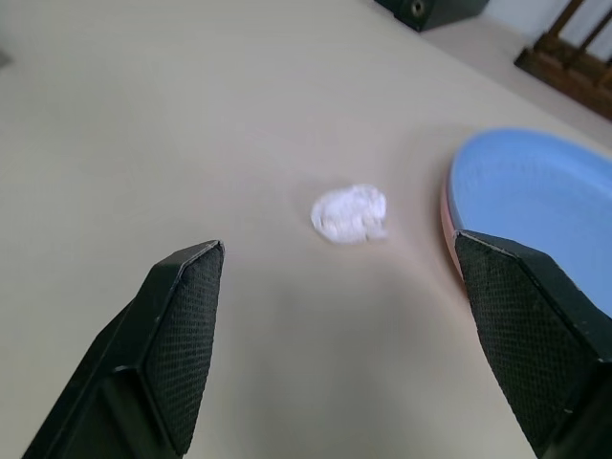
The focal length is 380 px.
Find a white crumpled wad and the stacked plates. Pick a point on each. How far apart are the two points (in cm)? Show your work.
White crumpled wad: at (351, 212), depth ≈ 20.9 cm
Stacked plates: at (536, 196), depth ≈ 26.7 cm
Offset in the image plane ≈ 14.3 cm
Depth offset = 26.7 - 20.9 = 5.8 cm
Straight-line distance = √(offset in the image plane² + depth offset²) = √(14.3² + 5.8²) = 15.4 cm
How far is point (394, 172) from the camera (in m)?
0.260
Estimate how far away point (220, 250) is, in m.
0.103
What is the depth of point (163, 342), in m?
0.063
